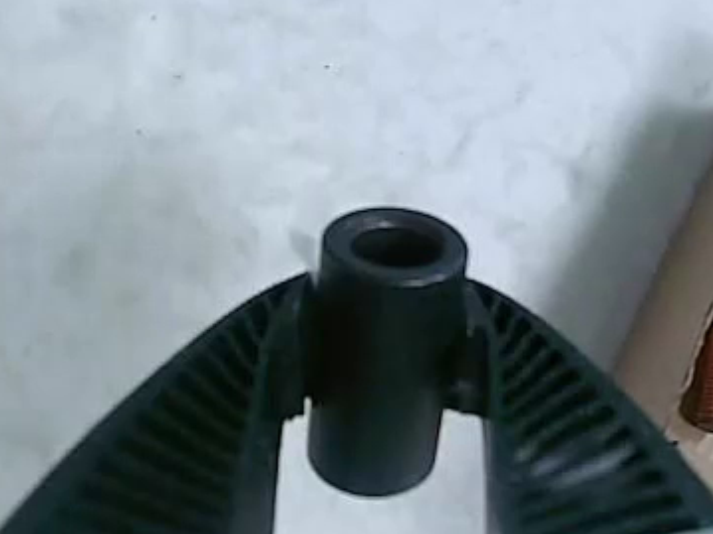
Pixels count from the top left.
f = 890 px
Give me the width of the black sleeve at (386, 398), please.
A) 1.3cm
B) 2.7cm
B
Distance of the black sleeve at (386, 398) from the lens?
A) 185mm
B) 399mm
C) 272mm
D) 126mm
D
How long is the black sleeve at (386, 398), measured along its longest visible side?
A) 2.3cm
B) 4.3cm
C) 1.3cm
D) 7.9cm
B
